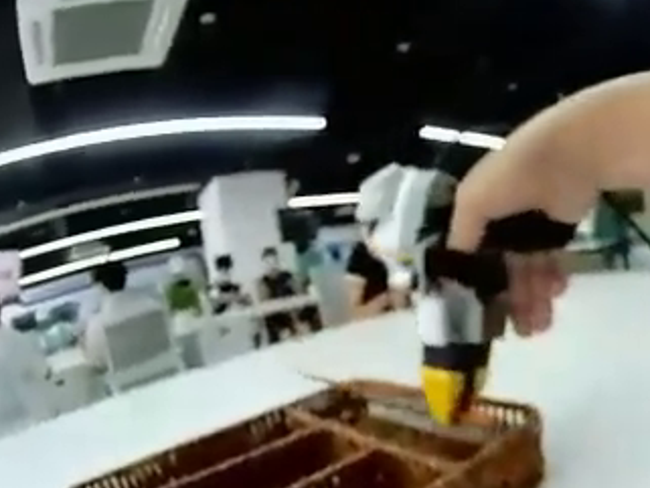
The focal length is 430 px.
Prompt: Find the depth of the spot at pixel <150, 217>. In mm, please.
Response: From the viewpoint of this photo, the spot at pixel <150, 217> is 4597 mm away.

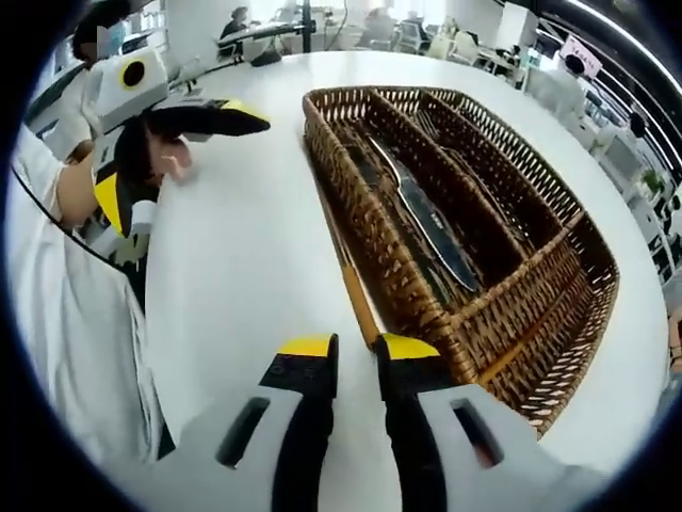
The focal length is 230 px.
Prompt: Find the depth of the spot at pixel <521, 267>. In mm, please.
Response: From the viewpoint of this photo, the spot at pixel <521, 267> is 113 mm away.

